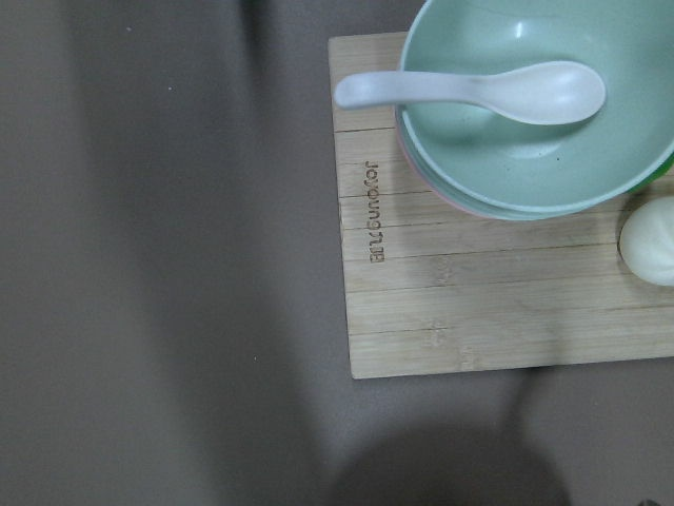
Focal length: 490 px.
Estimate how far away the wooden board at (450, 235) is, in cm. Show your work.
Actual span: about 19.7 cm
Opposite edges: (342, 243), (622, 225)
Span in pixels = sqrt((622 - 342)^2 + (243 - 225)^2) = 281 px
Depth = focal length * actual span / span in pixels = 490 * 19.7 / 281 = 34.4 cm
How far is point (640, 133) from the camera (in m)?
0.244
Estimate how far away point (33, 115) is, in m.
0.350
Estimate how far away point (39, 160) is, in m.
0.353
